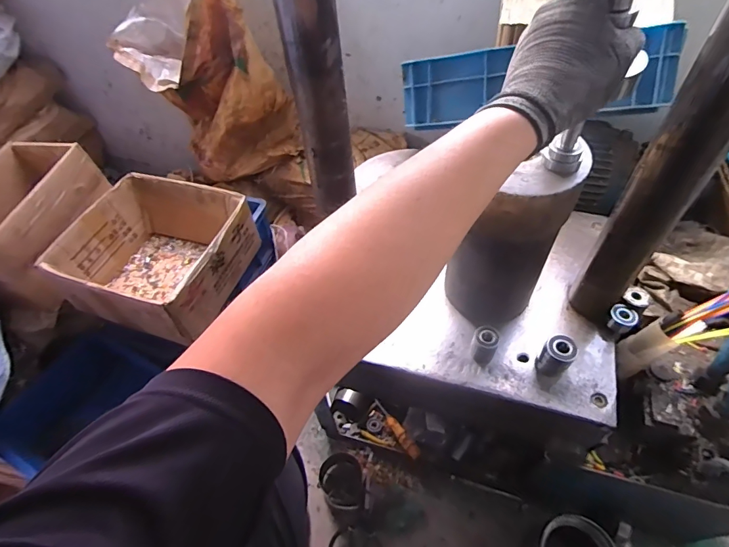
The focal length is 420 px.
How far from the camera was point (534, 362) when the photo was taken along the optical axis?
592 millimetres

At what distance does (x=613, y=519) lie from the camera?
2.546 feet

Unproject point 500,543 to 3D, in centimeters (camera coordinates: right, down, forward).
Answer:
(27.2, 54.1, 84.5)

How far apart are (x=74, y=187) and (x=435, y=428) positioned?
93.3cm

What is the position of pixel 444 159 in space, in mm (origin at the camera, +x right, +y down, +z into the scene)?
(56, -80, 294)

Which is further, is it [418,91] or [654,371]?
[418,91]

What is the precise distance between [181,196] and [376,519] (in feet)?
2.566

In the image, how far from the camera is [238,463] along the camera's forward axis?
0.722ft

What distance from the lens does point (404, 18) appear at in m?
0.987

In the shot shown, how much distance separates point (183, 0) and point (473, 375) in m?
1.092

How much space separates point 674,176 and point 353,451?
797mm

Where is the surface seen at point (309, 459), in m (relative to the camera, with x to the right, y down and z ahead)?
(-0.129, 0.432, 0.976)

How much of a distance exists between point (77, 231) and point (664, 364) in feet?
3.563

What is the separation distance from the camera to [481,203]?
12.42 inches

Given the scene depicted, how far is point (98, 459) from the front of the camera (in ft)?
0.649

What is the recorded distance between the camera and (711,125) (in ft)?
1.276

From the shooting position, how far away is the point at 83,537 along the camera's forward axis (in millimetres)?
180

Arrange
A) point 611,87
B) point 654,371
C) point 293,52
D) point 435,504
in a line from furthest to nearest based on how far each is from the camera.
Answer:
point 435,504, point 654,371, point 293,52, point 611,87

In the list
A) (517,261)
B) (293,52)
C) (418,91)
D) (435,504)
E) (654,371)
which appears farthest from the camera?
(435,504)

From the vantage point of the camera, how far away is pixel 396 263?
26.4 centimetres

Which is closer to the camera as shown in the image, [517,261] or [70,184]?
[517,261]

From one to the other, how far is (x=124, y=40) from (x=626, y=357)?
1.290 meters

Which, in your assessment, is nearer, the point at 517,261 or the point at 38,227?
the point at 517,261
